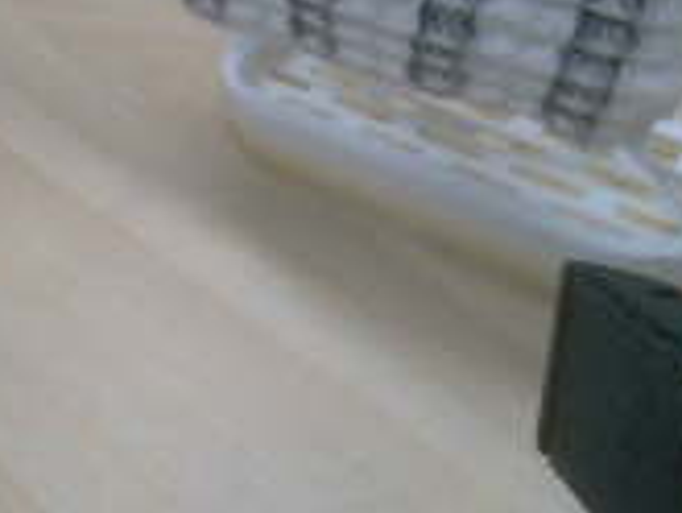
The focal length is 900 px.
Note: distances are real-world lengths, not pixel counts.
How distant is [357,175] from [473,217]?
0.124ft

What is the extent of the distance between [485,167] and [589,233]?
0.035 metres

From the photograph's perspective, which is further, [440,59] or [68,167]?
[68,167]

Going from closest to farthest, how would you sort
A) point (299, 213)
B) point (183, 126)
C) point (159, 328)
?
point (159, 328) → point (299, 213) → point (183, 126)

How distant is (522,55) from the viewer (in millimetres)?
226

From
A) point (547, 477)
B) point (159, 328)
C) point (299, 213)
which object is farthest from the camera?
point (299, 213)

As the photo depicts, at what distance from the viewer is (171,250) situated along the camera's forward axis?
282 mm

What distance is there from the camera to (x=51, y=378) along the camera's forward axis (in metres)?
0.252

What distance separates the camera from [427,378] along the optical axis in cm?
25.2

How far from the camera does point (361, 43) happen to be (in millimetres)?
241

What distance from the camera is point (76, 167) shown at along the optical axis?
0.305m

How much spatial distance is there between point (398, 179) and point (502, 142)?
0.103 feet

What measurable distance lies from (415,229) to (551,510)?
0.091 meters

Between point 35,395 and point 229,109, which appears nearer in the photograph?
point 35,395

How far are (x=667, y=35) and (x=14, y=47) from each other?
0.810 feet

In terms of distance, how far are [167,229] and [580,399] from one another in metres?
0.206

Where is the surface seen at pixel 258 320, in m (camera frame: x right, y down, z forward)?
(-0.025, 0.019, 0.265)

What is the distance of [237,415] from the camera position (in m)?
0.245

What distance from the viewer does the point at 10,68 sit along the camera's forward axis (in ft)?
1.118

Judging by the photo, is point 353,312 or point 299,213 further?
point 299,213

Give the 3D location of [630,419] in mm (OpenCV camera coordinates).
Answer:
(26, 15, 91)

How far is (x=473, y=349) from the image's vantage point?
0.257 meters

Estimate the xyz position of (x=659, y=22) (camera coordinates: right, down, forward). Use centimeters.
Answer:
(6.6, -5.0, 20.7)
